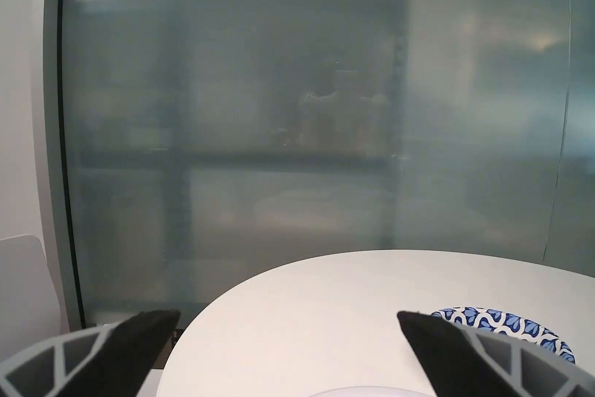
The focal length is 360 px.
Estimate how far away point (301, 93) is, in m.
0.885
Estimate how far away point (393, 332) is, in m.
0.503
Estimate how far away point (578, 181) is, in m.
0.909
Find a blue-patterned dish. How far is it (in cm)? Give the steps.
Position in the image: (491, 320)
Endpoints: (451, 308), (569, 347)
Apparent size = sqrt((569 - 451)^2 + (347 - 308)^2) = 124 px
True size ≈ 15.3 cm
Depth = focal length * true size / apparent size = 360 * 15.3 / 124 = 44.4 cm
